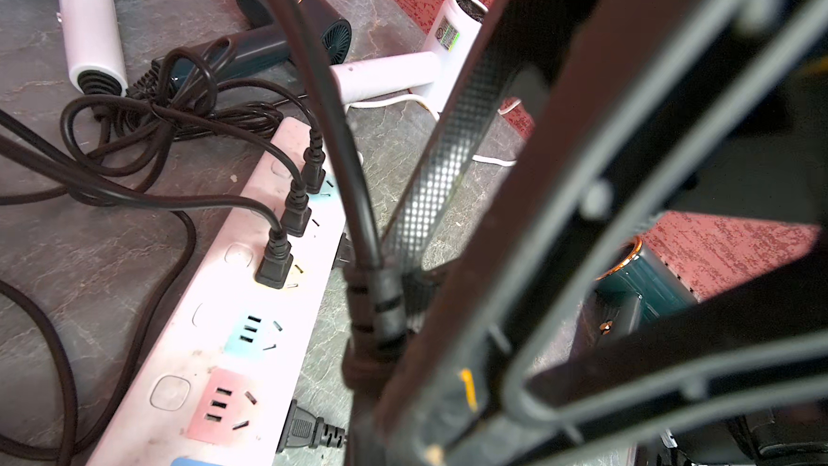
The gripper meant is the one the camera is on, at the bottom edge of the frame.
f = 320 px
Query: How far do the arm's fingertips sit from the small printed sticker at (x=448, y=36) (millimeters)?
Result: 424 mm.
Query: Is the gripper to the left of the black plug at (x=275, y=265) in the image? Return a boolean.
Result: False
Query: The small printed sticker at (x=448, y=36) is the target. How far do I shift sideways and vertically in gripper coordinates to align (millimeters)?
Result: 62 mm right; 149 mm up.
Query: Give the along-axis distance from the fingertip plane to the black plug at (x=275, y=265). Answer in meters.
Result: 0.121 m.
